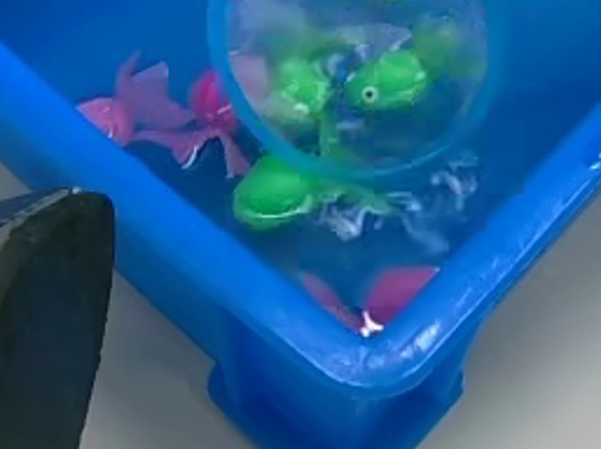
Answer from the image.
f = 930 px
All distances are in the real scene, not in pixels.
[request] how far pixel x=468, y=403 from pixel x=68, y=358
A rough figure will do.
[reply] ~6 inches
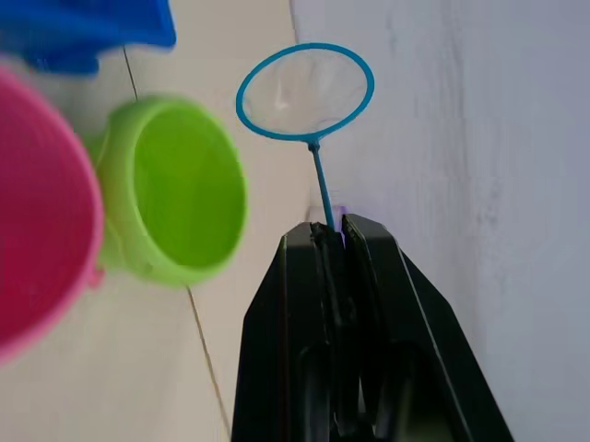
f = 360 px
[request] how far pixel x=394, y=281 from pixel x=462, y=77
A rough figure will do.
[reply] ~25 inches
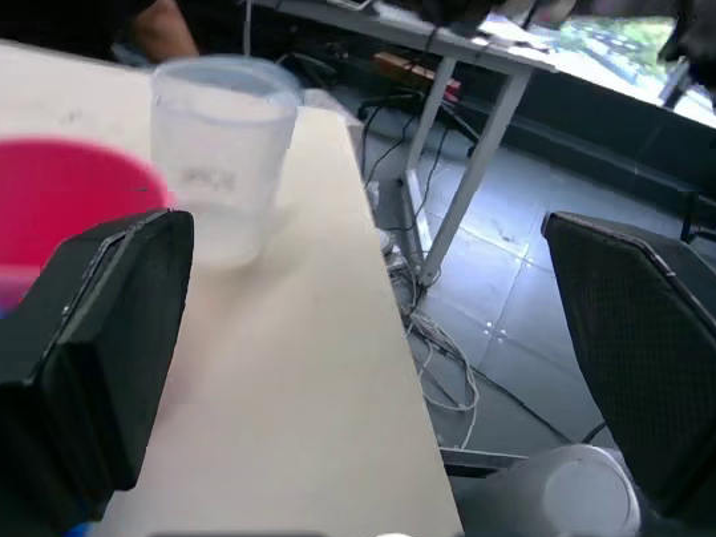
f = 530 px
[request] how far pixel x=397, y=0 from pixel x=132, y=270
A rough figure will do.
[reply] ~12 inches
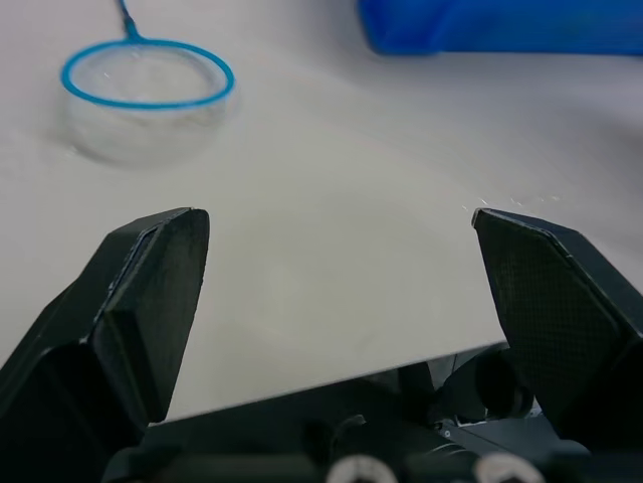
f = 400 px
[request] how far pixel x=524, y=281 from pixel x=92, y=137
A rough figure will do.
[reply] ~8 inches
